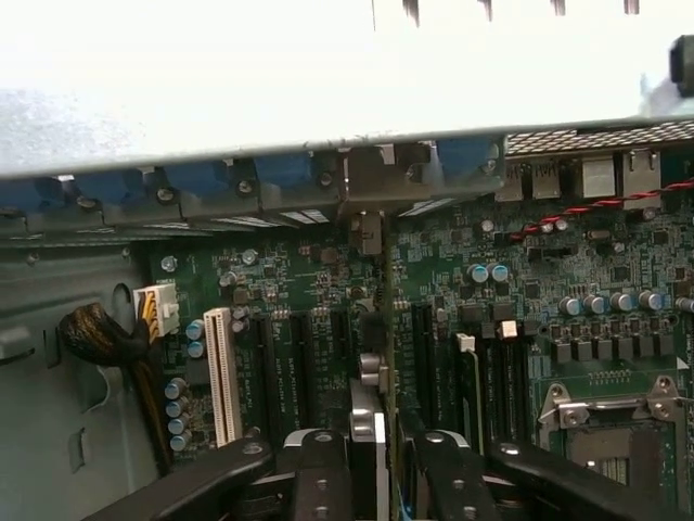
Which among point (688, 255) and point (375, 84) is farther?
point (688, 255)

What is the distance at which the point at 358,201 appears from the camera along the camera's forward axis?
0.358 ft

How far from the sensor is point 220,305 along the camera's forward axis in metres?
0.220

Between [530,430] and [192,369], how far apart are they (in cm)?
17.8

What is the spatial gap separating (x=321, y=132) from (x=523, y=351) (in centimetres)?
18.7

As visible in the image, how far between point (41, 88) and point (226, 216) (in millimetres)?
54

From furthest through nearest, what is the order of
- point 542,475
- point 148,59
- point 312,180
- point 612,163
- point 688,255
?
1. point 688,255
2. point 612,163
3. point 312,180
4. point 542,475
5. point 148,59

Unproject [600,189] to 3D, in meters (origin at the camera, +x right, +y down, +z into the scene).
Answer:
(0.113, -0.034, 0.187)

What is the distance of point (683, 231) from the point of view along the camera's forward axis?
216 millimetres

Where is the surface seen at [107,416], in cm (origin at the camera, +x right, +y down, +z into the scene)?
(-10.4, 6.6, 18.4)

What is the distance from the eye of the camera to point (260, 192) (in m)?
0.108

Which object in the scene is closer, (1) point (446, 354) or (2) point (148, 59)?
(2) point (148, 59)

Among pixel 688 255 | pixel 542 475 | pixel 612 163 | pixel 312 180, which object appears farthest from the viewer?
pixel 688 255

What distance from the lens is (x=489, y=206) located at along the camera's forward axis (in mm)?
214

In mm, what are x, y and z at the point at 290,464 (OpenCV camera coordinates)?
(-12, 44, 94)

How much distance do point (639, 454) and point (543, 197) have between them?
0.145 m

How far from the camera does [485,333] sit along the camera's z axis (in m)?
0.200

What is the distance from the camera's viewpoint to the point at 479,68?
0.217 ft

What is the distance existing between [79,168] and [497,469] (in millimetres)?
100

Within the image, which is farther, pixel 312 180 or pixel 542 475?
pixel 312 180

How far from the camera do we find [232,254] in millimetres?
218

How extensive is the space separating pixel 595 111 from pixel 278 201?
71mm

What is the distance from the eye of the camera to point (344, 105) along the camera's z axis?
67mm
